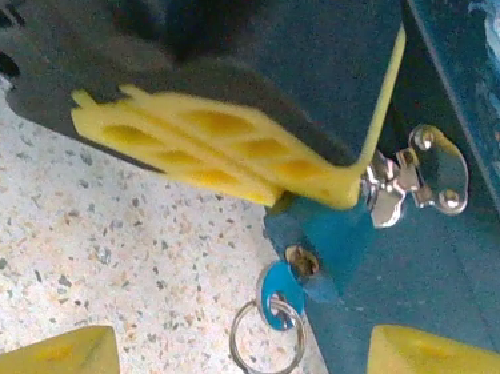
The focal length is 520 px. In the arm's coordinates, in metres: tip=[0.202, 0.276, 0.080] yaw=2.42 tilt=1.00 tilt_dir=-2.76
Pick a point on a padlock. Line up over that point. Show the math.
Padlock: at (330, 234)
Going straight down, the gripper lands at: (100, 359)
Offset right in the image ≈ 0.022 m
Offset up in the image ≈ 0.023 m
Image right, in the arm's axes = (cos(yaw), sin(yaw)) = (cos(2.42), sin(2.42)) = (-0.751, 0.661)
Image up, in the arm's axes = (-sin(yaw), cos(yaw)) = (-0.661, -0.751)
Move = offset right × image right + offset up × image up = 0.022 × (-0.751, 0.661) + 0.023 × (-0.661, -0.751) = (-0.032, -0.003) m
New position = tip + move = (0.202, 0.276) + (-0.032, -0.003) = (0.170, 0.273) m
Distance to move = √((-0.032)² + (-0.003)²) = 0.032 m
Lined up to begin with (within 0.02 m)? 0.032 ≥ 0.02, so no
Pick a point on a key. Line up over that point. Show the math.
Key: at (282, 292)
Going straight down, the gripper lands at: (100, 359)
Offset right in the image ≈ 0.064 m
Offset up in the image ≈ 0.023 m
Image right, in the arm's axes = (cos(yaw), sin(yaw)) = (cos(2.42), sin(2.42)) = (-0.751, 0.661)
Image up, in the arm's axes = (-sin(yaw), cos(yaw)) = (-0.661, -0.751)
Move = offset right × image right + offset up × image up = 0.064 × (-0.751, 0.661) + 0.023 × (-0.661, -0.751) = (-0.063, 0.025) m
New position = tip + move = (0.202, 0.276) + (-0.063, 0.025) = (0.139, 0.301) m
Distance to move = √((-0.063)² + 0.025²) = 0.068 m
Lined up to begin with (within 0.02 m)? 0.068 ≥ 0.02, so no
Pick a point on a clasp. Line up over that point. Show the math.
Clasp: at (420, 173)
Going straight down, the gripper lands at: (100, 359)
Offset right in the image ≈ 0.052 m
Offset up in the image ≈ 0.043 m
Image right, in the arm's axes = (cos(yaw), sin(yaw)) = (cos(2.42), sin(2.42)) = (-0.751, 0.661)
Image up, in the arm's axes = (-sin(yaw), cos(yaw)) = (-0.661, -0.751)
Move = offset right × image right + offset up × image up = 0.052 × (-0.751, 0.661) + 0.043 × (-0.661, -0.751) = (-0.067, 0.002) m
New position = tip + move = (0.202, 0.276) + (-0.067, 0.002) = (0.135, 0.278) m
Distance to move = √((-0.067)² + 0.002²) = 0.067 m
Lined up to begin with (within 0.02 m)? 0.067 ≥ 0.02, so no
